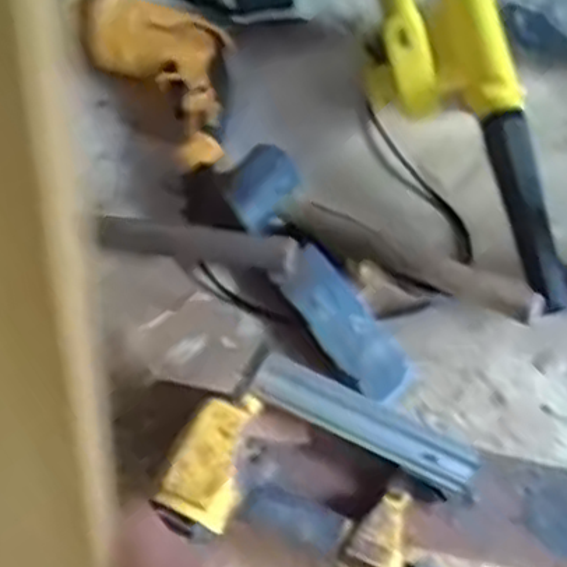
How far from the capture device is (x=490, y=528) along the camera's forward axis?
2.367 ft

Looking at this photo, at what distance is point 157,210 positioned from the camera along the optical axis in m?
0.931

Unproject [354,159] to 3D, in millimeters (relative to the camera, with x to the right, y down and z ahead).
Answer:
(77, -133, 990)

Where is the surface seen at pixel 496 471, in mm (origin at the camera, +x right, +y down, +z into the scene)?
(181, 160, 755)

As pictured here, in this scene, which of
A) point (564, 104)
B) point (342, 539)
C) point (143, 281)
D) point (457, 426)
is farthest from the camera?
point (564, 104)

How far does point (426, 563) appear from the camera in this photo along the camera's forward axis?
0.728m

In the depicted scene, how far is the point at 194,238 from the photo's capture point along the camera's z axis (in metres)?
0.875

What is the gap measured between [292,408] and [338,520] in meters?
0.097

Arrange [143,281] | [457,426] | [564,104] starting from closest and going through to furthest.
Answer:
[457,426], [143,281], [564,104]

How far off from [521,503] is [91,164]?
21.52 inches

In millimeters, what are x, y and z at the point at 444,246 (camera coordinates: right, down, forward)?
(166, -38, 929)

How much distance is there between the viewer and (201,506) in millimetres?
688

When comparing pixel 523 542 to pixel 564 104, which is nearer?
pixel 523 542

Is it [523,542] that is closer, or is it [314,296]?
[523,542]

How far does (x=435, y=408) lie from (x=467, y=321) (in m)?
0.105

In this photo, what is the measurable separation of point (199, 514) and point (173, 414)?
12.2 cm

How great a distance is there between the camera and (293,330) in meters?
0.844

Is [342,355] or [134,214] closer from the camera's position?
[342,355]

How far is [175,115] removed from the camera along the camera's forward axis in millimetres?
980

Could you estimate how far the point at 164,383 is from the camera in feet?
2.625

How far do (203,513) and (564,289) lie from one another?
0.395 metres

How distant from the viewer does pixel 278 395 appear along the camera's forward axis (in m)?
0.734

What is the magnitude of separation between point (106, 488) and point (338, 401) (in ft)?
1.355
